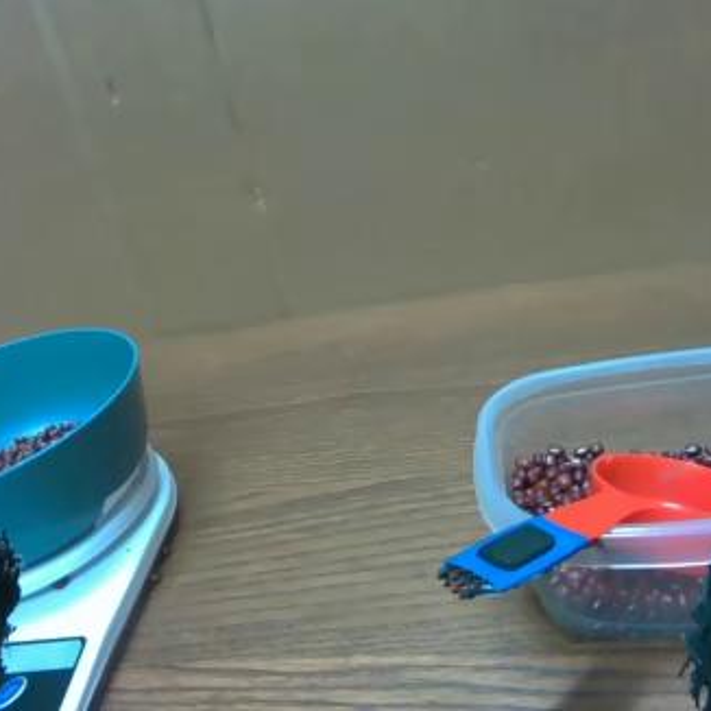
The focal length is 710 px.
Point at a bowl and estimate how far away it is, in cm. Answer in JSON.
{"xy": [57, 376], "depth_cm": 44.5}
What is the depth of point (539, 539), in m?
0.239
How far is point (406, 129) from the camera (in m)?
0.576
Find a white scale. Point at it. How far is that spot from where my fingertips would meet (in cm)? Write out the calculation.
Where the fingertips would meet: pixel (363, 575), depth ≈ 9.5 cm
White scale: pixel (88, 587), depth ≈ 34.8 cm
Forward = object depth - fingertip depth = 34.8 - 9.5 = 25.3 cm
Right of the fingertips ≈ -13.6 cm
Down from the fingertips ≈ 10.0 cm
Straight-line distance = √(forward² + right² + down²) = √(25.3² + (-13.6)² + 10.0²) = 30.4 cm
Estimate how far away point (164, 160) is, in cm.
61.2
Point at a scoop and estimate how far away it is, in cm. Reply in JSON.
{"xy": [655, 489], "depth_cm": 28.2}
